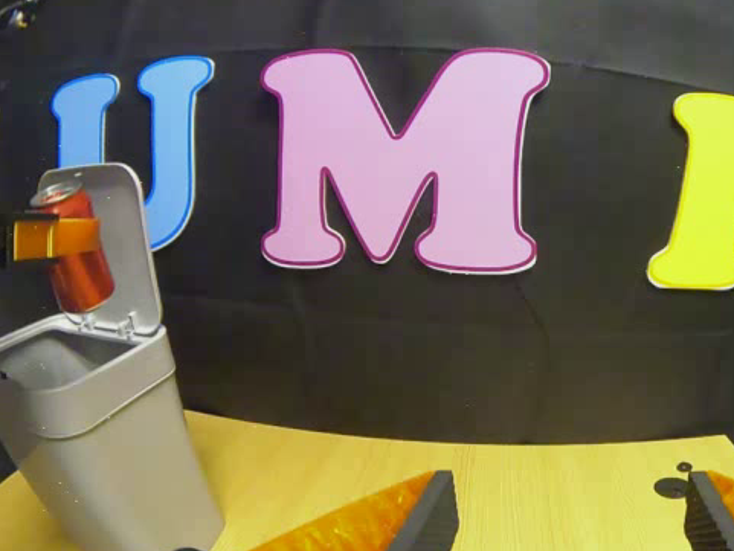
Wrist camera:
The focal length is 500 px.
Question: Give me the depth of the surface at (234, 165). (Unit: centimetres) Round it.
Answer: around 63cm

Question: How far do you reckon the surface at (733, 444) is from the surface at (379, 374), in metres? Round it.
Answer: around 0.57m

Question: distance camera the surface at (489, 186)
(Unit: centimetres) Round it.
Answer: around 56cm

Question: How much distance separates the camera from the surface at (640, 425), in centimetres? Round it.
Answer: around 62cm

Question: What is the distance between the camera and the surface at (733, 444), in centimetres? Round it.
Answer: around 57cm

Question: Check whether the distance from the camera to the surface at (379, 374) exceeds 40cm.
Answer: yes

